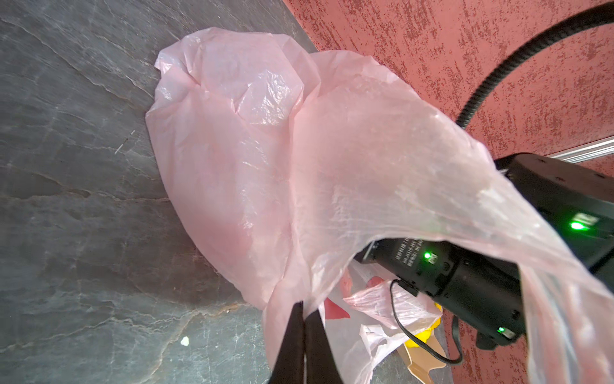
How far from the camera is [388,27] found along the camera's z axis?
0.483 metres

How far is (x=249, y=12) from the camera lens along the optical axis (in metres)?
0.347

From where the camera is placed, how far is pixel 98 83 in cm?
17.0

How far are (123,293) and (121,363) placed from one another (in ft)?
0.129

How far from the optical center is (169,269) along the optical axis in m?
0.172

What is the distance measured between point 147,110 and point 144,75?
0.033 m

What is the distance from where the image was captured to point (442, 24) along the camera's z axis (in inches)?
18.27

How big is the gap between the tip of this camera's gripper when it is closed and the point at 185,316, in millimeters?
129

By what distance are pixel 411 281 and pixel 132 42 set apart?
0.310 m

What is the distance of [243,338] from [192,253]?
8.9cm

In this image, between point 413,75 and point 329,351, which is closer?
point 329,351

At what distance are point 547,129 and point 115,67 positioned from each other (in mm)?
983

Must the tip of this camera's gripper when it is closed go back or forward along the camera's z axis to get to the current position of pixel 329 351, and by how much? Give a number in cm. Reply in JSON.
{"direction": "back", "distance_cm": 2.6}

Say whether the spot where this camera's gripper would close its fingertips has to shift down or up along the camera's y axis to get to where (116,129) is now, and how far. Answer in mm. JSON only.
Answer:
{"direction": "up", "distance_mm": 96}

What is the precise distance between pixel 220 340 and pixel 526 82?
2.647 ft

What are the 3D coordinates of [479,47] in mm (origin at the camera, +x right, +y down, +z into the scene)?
(396, -303, 489)

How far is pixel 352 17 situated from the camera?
47.8cm

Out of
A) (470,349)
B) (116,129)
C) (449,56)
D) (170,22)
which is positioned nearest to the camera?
(116,129)

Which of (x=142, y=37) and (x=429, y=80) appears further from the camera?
(x=429, y=80)

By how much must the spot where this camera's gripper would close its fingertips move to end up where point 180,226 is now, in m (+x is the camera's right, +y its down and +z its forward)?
(-0.106, -0.022, 0.092)

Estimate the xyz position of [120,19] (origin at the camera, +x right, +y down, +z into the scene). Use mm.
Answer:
(-167, -145, 195)

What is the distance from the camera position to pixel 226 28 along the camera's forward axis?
0.298 m

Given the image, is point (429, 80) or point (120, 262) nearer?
point (120, 262)

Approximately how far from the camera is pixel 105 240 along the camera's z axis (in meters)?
0.149

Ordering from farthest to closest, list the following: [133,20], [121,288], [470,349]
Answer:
[470,349] → [133,20] → [121,288]

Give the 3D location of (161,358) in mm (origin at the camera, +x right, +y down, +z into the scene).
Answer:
(-102, 112, 154)

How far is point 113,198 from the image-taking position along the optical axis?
15.8 centimetres
